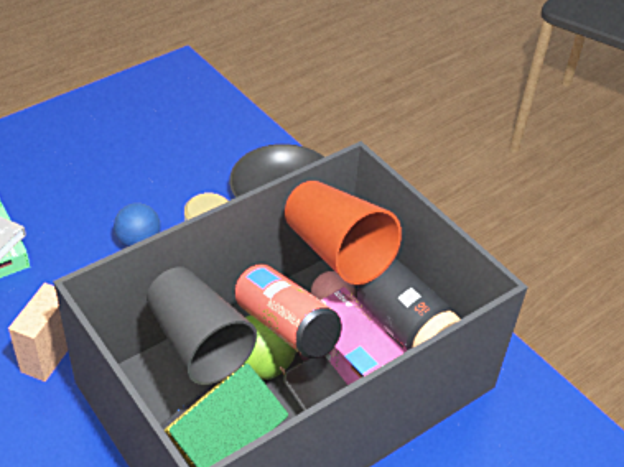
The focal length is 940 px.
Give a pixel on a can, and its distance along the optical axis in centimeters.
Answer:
(288,311), 91.3 centimeters

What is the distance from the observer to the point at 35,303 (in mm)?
994

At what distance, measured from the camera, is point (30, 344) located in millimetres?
974

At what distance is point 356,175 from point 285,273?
0.148 m

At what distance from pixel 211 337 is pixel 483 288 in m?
0.283

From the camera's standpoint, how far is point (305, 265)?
1147mm

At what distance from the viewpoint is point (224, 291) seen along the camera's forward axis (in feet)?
3.533

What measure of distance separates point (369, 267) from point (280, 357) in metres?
0.134

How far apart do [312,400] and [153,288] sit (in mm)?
203

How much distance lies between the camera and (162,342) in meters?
1.062

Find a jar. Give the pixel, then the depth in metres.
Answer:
[405,306], 0.953 metres

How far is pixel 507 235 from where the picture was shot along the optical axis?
97.14 inches

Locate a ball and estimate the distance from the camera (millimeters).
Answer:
(135, 224), 1121 millimeters

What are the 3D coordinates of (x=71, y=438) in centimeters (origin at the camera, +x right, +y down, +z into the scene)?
(-25.1, 21.4, 97.4)

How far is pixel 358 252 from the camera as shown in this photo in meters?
1.001

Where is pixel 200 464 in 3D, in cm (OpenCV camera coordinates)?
(-10.5, 21.7, 88.3)

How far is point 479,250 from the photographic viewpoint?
957 millimetres

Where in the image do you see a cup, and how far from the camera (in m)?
[195, 321], 0.877 m
